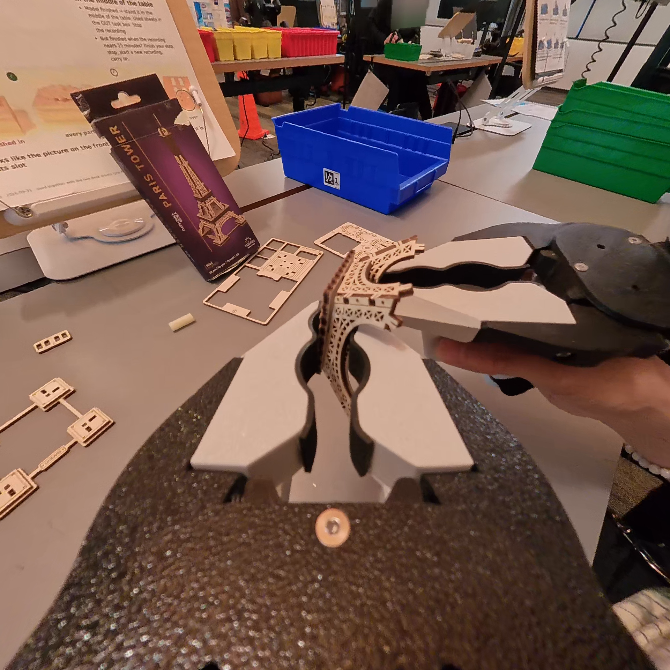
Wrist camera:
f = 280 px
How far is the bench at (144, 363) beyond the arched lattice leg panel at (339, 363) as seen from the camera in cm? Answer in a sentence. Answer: How much farther the bench at (144, 363) is than the arched lattice leg panel at (339, 363) from the camera: 16.5 cm.
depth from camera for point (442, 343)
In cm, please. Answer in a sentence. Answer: In camera coordinates, point (442, 343) has a depth of 16.0 cm.
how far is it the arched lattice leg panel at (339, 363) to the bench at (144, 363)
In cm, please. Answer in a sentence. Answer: Taking depth into account, the arched lattice leg panel at (339, 363) and the bench at (144, 363) are 25.5 cm apart.
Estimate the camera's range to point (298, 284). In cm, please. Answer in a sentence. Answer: The camera sees point (298, 284) at a depth of 37.4 cm.
